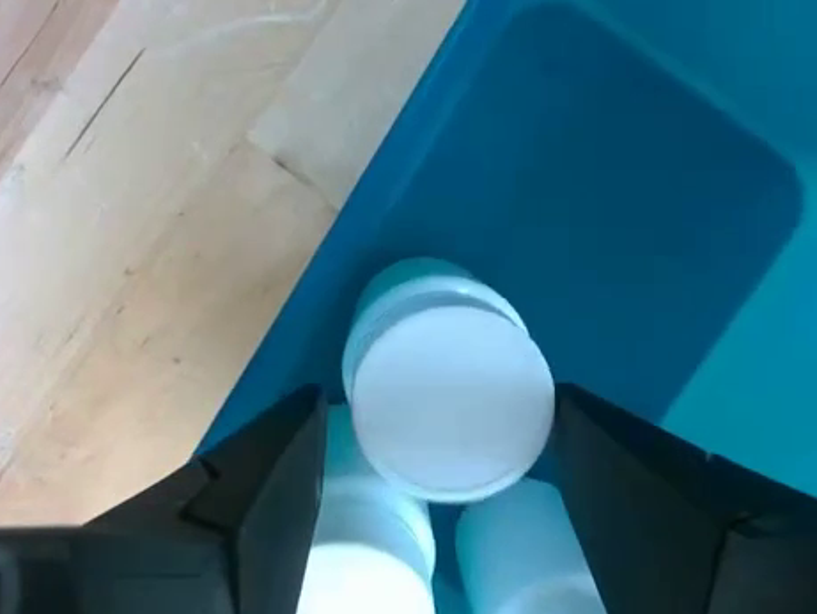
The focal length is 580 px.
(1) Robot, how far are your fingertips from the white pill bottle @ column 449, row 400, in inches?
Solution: 0.4 in
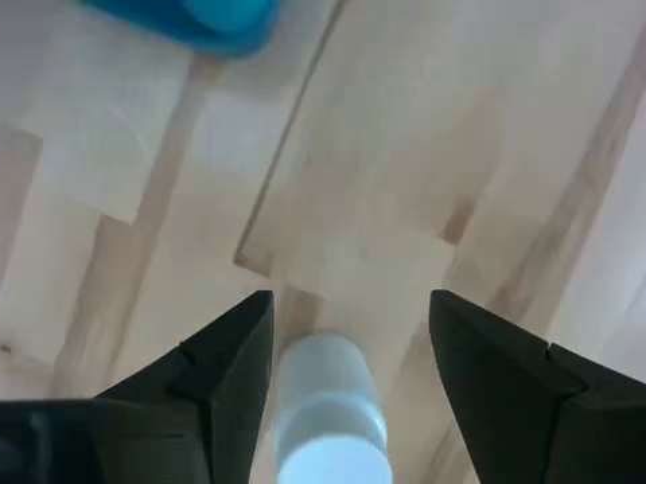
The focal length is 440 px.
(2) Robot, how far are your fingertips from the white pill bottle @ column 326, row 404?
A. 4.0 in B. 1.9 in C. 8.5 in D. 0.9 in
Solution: B. 1.9 in
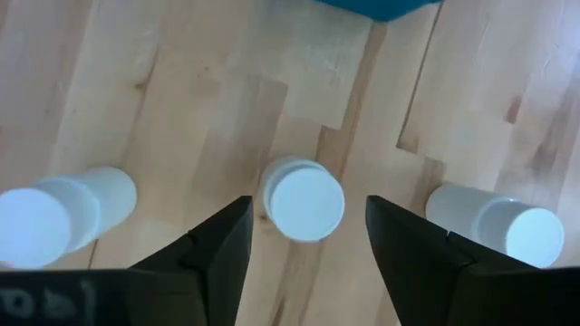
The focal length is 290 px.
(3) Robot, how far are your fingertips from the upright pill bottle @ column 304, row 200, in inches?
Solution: 1.0 in
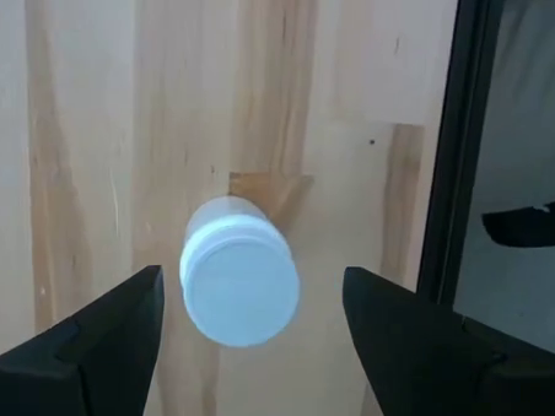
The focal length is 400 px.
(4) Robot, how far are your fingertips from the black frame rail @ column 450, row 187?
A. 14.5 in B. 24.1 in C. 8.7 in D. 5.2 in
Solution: D. 5.2 in
